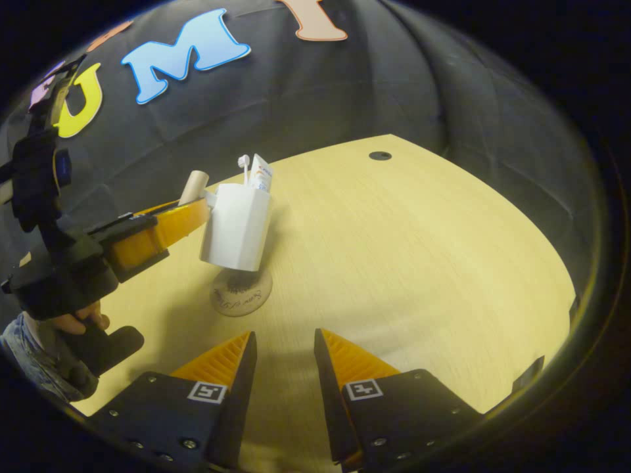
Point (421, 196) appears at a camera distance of 0.353 meters.
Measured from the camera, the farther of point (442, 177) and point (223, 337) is point (442, 177).
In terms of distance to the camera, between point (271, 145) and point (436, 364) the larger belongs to point (271, 145).
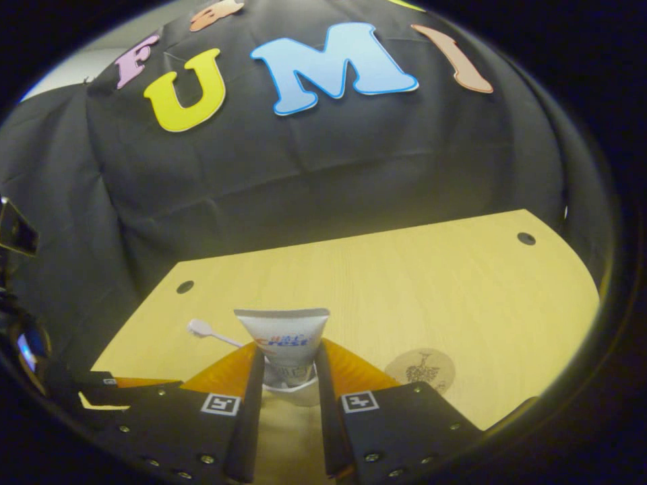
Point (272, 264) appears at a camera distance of 0.488 meters.
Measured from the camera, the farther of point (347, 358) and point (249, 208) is point (249, 208).
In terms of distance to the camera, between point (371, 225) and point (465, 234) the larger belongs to point (371, 225).
